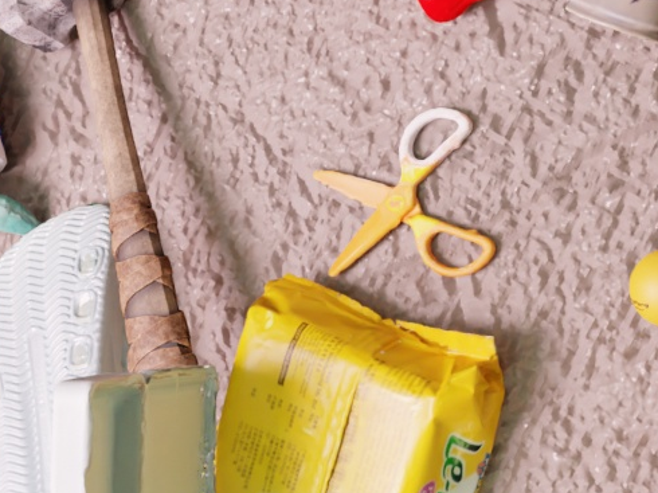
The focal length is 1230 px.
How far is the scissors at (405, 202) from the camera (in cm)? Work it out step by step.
Edges: (338, 255), (495, 255)
Real span across the line of sight ≈ 9.0 cm
Apparent span = 495 - 338 = 157 px
Distance = focal length × real span / apparent span = 1230 × 9.0 / 157 = 70.5 cm
